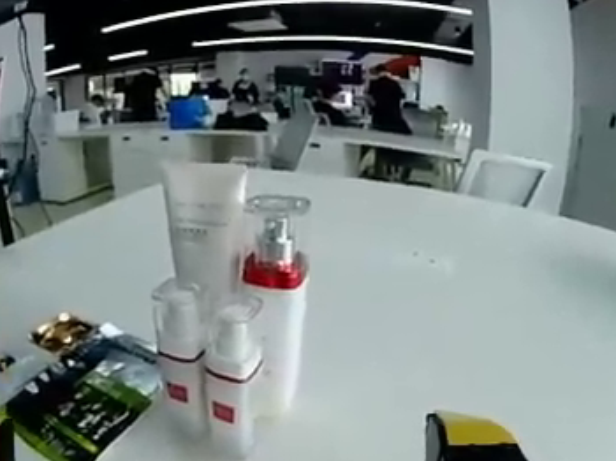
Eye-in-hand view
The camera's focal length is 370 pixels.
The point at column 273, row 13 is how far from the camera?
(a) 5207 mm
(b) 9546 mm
(a)
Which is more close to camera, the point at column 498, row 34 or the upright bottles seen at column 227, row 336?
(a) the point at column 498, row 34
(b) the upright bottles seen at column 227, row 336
(b)
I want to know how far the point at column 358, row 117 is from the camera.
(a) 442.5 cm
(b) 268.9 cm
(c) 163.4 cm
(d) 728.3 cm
(a)
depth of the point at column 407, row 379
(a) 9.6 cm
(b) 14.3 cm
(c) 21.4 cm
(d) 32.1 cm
(d)
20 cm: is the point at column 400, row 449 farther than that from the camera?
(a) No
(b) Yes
(b)
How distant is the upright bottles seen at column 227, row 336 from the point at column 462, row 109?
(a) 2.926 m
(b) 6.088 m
(b)
